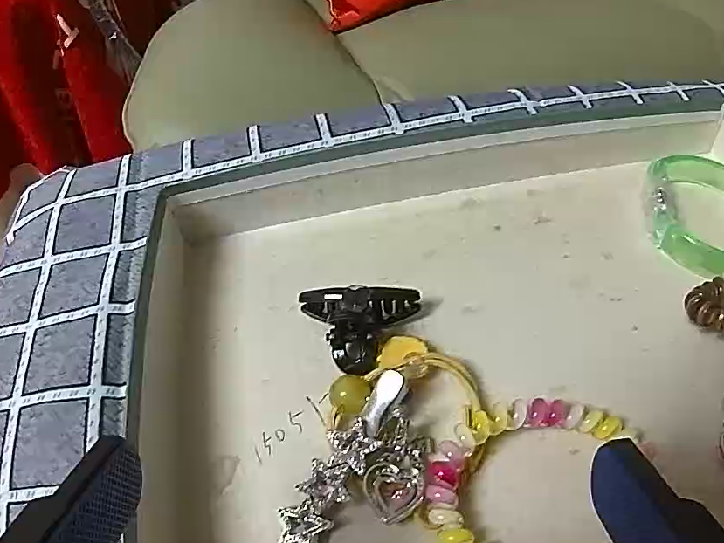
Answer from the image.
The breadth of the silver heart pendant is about 1.7 centimeters.
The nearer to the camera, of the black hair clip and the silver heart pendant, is the silver heart pendant.
